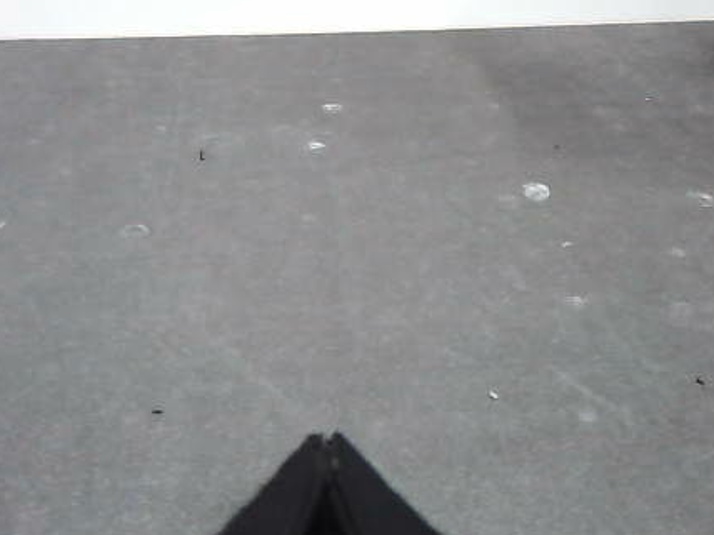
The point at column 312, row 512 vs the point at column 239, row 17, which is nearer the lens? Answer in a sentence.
The point at column 312, row 512 sits closer.

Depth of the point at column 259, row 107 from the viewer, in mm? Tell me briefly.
Depth: 566 millimetres.

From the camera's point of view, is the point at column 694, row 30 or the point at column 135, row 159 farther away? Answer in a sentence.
The more distant is the point at column 694, row 30.

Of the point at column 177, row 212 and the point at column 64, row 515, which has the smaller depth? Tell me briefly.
Should be the point at column 64, row 515.

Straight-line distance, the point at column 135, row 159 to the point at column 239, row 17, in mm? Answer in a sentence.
It's about 287 millimetres.

